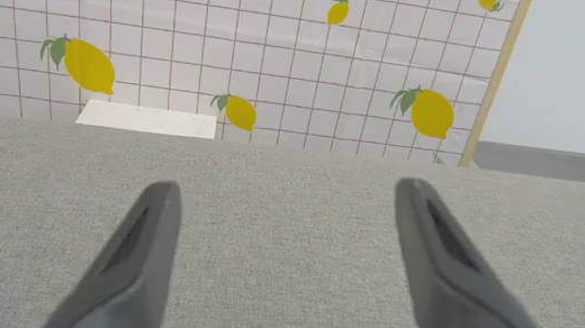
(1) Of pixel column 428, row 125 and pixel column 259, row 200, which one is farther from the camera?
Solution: It would be pixel column 428, row 125.
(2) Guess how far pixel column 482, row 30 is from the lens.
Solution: Roughly 93.6 centimeters.
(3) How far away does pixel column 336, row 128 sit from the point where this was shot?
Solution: Roughly 101.1 centimeters.
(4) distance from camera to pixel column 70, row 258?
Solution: About 29.6 centimeters from the camera.
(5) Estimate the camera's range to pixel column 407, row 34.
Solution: Close to 93.0 centimeters.
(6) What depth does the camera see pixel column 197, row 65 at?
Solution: Pixel column 197, row 65 sits about 93.0 centimeters away.
